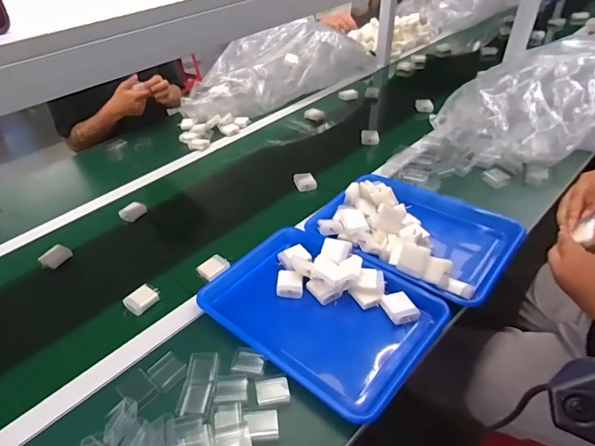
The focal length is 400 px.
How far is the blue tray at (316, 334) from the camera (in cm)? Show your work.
Edges: (249, 252), (410, 374)
Physical span ≈ 32.1 cm
Span in pixels = sqrt((410 - 249)^2 + (374 - 252)^2) = 202 px
Distance = focal length * physical span / span in pixels = 400 * 32.1 / 202 = 63.6 cm
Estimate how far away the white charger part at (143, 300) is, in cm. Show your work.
Edges: (127, 310), (155, 288)
Physical span ≈ 6.1 cm
Span in pixels = sqrt((155 - 127)^2 + (310 - 288)^2) = 36 px
Distance = focal length * physical span / span in pixels = 400 * 6.1 / 36 = 67.8 cm
